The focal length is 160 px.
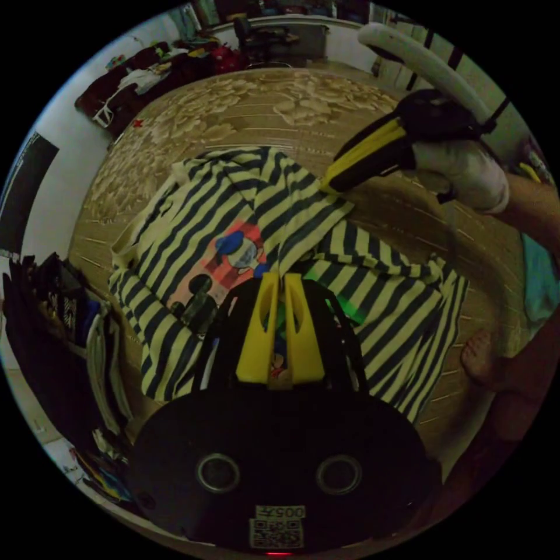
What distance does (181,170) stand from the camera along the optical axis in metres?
0.258

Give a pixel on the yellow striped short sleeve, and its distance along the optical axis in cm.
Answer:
[193, 244], 25.4 cm

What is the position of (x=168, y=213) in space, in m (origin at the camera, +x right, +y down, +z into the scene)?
(-0.228, -0.144, 0.266)

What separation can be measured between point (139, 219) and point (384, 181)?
527 mm

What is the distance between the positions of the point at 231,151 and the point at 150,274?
0.281 metres

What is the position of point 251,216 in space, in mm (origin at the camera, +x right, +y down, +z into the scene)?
(-50, -112, 252)

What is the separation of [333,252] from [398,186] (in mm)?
219

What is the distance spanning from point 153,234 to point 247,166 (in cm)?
22.8

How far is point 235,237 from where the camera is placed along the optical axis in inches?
9.84

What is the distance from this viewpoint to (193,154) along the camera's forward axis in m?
0.274

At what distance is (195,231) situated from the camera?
25.7 cm

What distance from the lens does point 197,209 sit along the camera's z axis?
0.859 ft

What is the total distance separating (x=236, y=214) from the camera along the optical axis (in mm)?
254

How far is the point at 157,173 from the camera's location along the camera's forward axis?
285 millimetres

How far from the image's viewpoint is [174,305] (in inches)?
9.56

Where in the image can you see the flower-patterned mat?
(262,105)
